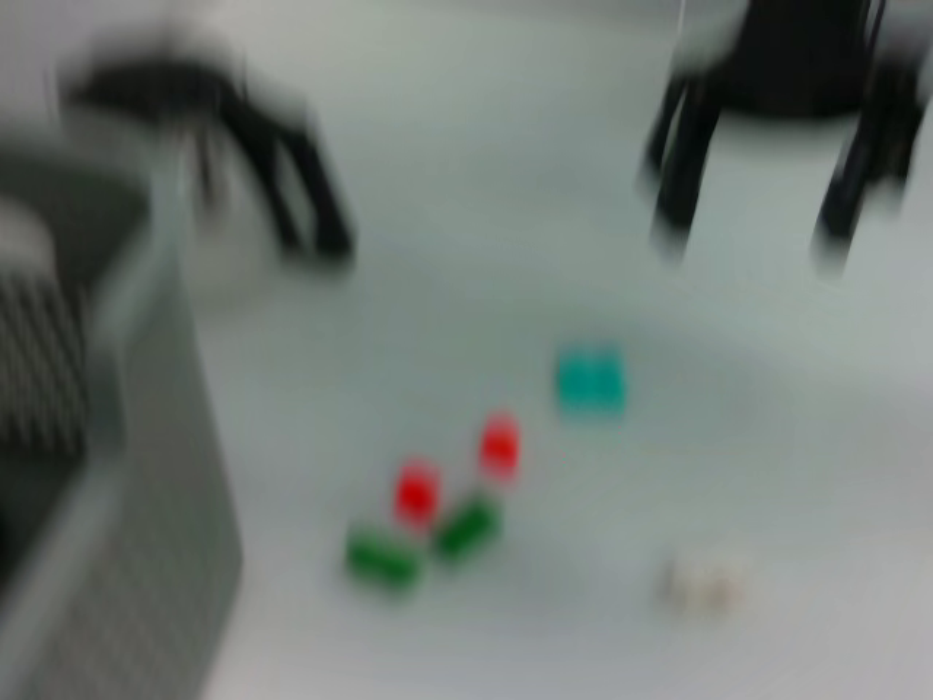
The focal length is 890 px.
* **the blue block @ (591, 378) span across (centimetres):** 4
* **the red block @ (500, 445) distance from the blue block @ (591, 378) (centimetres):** 7
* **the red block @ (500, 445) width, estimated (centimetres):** 2
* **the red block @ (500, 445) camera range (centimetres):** 43
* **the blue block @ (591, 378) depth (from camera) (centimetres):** 46
